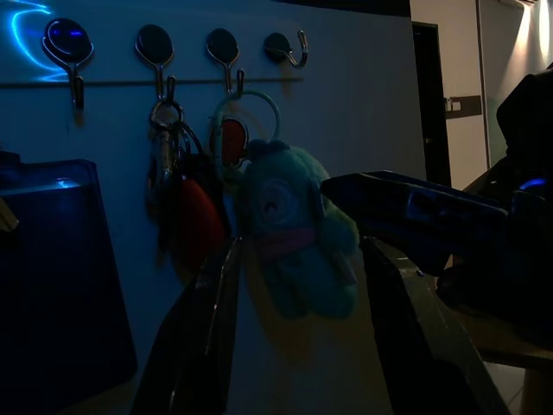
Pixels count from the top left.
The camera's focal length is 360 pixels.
**Question:** Work out how long the plush toy is.
A: 5 centimeters
B: 10 centimeters
**Answer:** B

**Question:** The plush toy: how wide?
A: 5 centimeters
B: 2 centimeters
**Answer:** A

**Question:** How far back from the lens is the plush toy?
A: 10 centimeters
B: 6 centimeters
C: 17 centimeters
D: 30 centimeters
**Answer:** C

